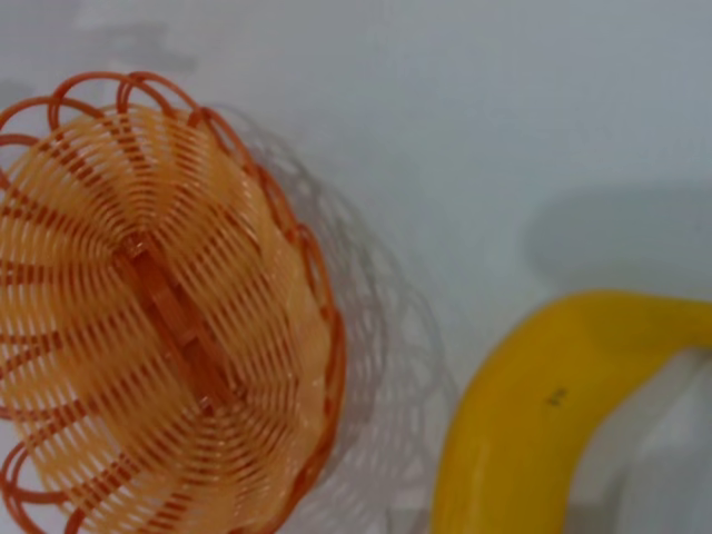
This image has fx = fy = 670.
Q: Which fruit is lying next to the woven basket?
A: Banana
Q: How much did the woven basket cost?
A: The photo doesn't show what the basket cost, so I can't tell.
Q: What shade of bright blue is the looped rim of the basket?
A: The basket's looped rim isn't blue; it is orange-brown.
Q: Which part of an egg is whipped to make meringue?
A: The egg white
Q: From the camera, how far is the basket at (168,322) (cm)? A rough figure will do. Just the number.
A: 25
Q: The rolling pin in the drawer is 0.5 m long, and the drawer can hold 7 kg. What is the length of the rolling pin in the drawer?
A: 0.5 m
